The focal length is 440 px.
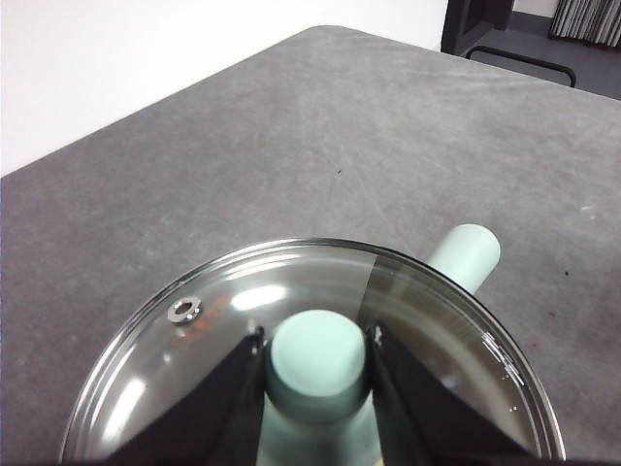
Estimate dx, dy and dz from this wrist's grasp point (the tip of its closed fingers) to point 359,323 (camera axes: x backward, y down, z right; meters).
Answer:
(-0.069, 0.010, 0.017)

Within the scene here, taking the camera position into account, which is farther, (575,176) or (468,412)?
(575,176)

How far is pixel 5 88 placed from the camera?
1.459 feet

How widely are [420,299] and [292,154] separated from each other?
345mm

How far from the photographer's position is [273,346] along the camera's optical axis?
118 millimetres

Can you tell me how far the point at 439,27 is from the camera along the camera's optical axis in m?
1.241

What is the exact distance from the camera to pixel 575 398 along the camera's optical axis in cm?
30.6

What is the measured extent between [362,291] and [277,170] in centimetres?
31.2

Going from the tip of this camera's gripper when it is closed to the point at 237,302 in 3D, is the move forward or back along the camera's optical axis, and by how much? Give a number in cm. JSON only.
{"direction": "forward", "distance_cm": 7.3}

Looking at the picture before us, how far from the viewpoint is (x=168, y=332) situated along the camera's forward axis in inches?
7.21

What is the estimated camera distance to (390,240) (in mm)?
414

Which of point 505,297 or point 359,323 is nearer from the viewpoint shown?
point 359,323

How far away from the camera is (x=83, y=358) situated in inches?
12.71

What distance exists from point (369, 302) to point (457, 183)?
31.5cm

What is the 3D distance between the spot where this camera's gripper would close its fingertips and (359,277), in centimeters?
8.3

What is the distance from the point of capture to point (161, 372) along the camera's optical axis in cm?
17.7

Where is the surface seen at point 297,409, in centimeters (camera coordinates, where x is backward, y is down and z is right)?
(-11.2, 4.5, -0.5)

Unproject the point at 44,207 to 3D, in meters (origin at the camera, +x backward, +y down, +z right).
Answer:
(-0.442, -0.026, -0.273)

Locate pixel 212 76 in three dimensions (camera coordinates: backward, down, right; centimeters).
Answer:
(-64.9, -23.1, -15.4)

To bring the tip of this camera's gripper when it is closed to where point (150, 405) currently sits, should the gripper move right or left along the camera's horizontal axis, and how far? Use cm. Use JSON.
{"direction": "left", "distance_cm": 6.5}

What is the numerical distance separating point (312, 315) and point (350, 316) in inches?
2.76

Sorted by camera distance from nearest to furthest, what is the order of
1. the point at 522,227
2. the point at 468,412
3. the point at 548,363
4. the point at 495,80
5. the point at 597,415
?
the point at 468,412
the point at 597,415
the point at 548,363
the point at 522,227
the point at 495,80

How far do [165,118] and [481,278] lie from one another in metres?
0.460

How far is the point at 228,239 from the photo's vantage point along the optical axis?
1.350 ft

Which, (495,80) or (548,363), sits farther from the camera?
(495,80)

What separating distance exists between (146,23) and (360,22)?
1.677 feet

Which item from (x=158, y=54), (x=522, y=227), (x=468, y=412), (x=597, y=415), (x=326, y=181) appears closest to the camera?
(x=468, y=412)
